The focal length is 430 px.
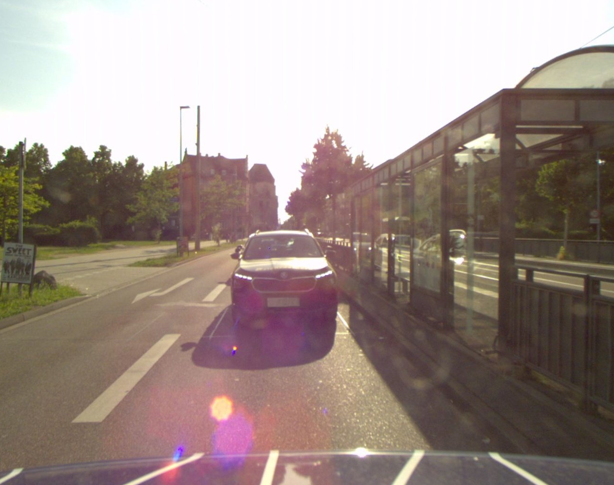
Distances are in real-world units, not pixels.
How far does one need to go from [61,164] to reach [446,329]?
5714cm

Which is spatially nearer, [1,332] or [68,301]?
[1,332]

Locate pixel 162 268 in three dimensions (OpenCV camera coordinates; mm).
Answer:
(-6616, 1168, 18861)

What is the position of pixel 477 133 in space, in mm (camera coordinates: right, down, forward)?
(1753, -1143, 4614)

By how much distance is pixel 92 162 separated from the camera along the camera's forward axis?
183 feet

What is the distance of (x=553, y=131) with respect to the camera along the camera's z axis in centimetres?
413

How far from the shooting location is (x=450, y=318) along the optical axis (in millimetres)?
5514

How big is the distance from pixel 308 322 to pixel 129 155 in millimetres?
62115

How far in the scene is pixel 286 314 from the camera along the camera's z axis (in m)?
6.30

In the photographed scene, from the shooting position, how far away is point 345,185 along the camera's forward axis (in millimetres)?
19645

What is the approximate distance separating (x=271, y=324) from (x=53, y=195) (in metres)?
50.6

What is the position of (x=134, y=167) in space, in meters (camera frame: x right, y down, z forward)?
(-25.70, -11.05, 60.98)

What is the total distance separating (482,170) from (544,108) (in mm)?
4332

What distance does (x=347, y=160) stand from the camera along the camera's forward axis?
1902 cm

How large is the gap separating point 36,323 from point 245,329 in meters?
4.08

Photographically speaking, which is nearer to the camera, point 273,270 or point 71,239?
point 273,270

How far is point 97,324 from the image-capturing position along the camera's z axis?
767 centimetres

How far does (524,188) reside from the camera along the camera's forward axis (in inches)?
1459

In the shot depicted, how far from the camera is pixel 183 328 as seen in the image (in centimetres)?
736

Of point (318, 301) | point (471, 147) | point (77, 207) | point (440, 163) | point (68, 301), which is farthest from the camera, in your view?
point (77, 207)

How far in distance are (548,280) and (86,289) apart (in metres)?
15.0

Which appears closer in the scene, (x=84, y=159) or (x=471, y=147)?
(x=471, y=147)

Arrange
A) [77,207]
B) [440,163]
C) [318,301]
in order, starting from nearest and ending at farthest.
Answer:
[440,163], [318,301], [77,207]
